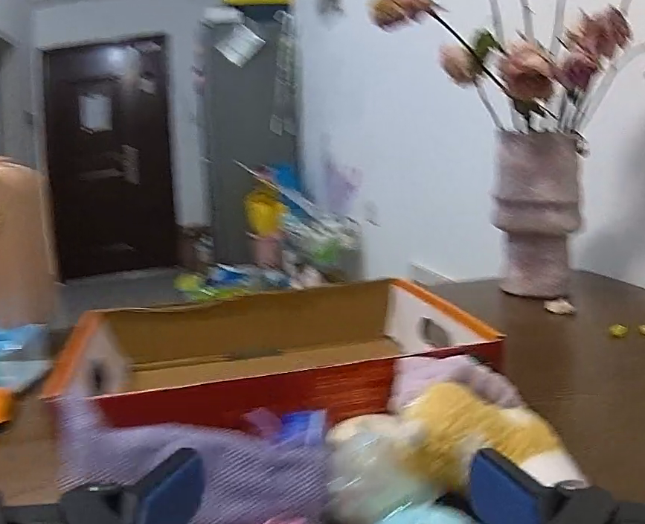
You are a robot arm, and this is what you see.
<question>How far is the point at (490, 292) from where the picture was taken in centimetres? Tell me briefly.</question>
<answer>The range from the camera to the point at (490, 292) is 80.1 cm.</answer>
<question>How far is the point at (575, 145) from where the picture was taken in centimetres? Tell me briefly.</question>
<answer>The range from the camera to the point at (575, 145) is 71.2 cm.</answer>
<question>How far is the point at (266, 30) from where the picture was taken in centimetres? Tell me briefly.</question>
<answer>The range from the camera to the point at (266, 30) is 307.7 cm.</answer>
<question>How far is the point at (100, 473) from where the picture was taken in centimetres? Tell me briefly.</question>
<answer>The range from the camera to the point at (100, 473) is 22.6 cm.</answer>
<question>How far is the point at (415, 173) from where the picture was taken in centimetres? Tell me briefly.</question>
<answer>The range from the camera to the point at (415, 173) is 172.1 cm.</answer>
<question>How far is the point at (301, 67) from where the picture was taken in centimetres? Tell me briefly.</question>
<answer>The range from the camera to the point at (301, 67) is 303.2 cm.</answer>
<question>Determine the distance from the point at (266, 30) to the point at (490, 292). Give it in centimetres. Tell me briefly.</question>
<answer>Measured point to point, the point at (266, 30) and the point at (490, 292) are 274.3 cm apart.</answer>
<question>depth of the point at (476, 71)
Give it in centimetres. Tell me briefly.</question>
<answer>The distance between the lens and the point at (476, 71) is 67.3 cm.</answer>
